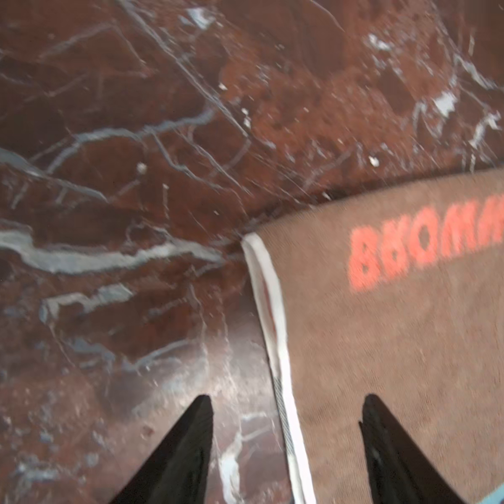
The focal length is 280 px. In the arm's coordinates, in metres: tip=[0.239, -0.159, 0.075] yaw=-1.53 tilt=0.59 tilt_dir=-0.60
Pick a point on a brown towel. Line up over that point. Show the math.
Brown towel: pixel (405, 280)
Going straight down, the gripper lands at: (238, 347)
Offset right in the image: about 0.113 m
Offset up in the image: about 0.032 m
Image right, in the arm's axes = (cos(yaw), sin(yaw)) = (cos(-1.53), sin(-1.53)) = (0.041, -0.999)
Image up, in the arm's axes = (-sin(yaw), cos(yaw)) = (0.999, 0.041)
Move = offset right * image right + offset up * image up = 0.113 * (0.041, -0.999) + 0.032 * (0.999, 0.041) = (0.037, -0.112) m
New position = tip + move = (0.239, -0.159) + (0.037, -0.112) = (0.276, -0.271) m
Length of the move = sqrt(0.037^2 + (-0.112)^2) = 0.118 m
Already lined up (within 0.02 m)? 0.118 >= 0.02, so no
